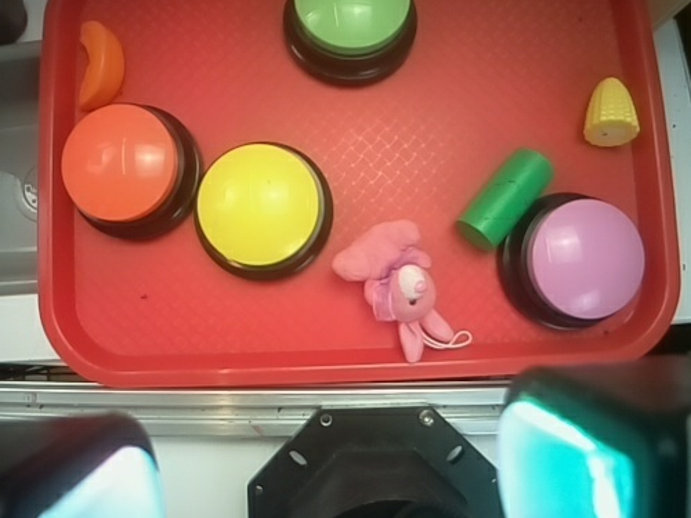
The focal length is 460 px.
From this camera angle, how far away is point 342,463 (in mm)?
250

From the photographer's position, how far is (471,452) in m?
0.267

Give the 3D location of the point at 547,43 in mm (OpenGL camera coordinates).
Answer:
(138, 148, -311)

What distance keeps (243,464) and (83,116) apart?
9.75 inches

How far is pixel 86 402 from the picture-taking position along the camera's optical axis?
277 mm

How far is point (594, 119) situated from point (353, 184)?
0.158 meters

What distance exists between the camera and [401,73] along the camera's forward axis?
0.995ft

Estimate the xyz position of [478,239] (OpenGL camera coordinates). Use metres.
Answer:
(0.080, 0.012, -0.277)

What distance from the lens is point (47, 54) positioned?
0.285 m

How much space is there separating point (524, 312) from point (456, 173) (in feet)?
0.325

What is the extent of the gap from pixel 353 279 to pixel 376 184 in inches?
2.67

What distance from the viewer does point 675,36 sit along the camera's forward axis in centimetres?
31.8

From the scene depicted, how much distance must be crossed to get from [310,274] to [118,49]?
0.192 meters

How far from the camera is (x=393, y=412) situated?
271mm

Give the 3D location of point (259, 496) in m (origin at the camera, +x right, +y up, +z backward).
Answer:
(-0.052, -0.144, -0.266)

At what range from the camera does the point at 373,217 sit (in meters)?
0.294

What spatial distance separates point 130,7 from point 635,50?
0.343 meters

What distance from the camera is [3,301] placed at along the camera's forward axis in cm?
28.7
